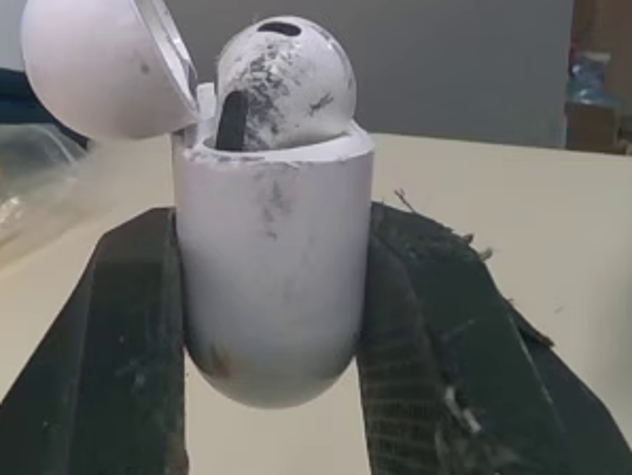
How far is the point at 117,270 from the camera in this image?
7.7cm

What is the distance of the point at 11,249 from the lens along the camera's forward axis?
0.525 meters

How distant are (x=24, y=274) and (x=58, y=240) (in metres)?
0.048

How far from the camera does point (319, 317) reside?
8.2 cm

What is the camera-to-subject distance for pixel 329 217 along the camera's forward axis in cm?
7.9

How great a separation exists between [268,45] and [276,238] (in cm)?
1.9

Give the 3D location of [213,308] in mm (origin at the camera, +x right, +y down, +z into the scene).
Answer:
(-10, 7, 82)

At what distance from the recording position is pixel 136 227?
8.7cm

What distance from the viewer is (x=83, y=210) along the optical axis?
588 mm

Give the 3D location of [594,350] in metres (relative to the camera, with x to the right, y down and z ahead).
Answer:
(0.126, 0.051, 0.406)

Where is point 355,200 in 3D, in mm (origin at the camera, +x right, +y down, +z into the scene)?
(4, -4, 81)

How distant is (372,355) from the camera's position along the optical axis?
0.084 meters

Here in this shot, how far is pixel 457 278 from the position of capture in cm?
7.6

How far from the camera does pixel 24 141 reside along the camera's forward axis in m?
0.582

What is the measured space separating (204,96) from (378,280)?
2.5cm

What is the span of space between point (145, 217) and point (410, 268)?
0.030 meters
